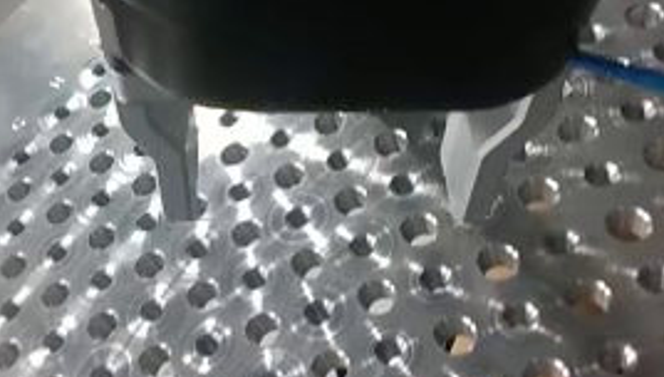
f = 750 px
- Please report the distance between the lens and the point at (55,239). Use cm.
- Approximately 21.2 cm.
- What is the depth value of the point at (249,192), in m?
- Approximately 0.203 m.
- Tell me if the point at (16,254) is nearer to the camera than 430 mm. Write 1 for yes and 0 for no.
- 1
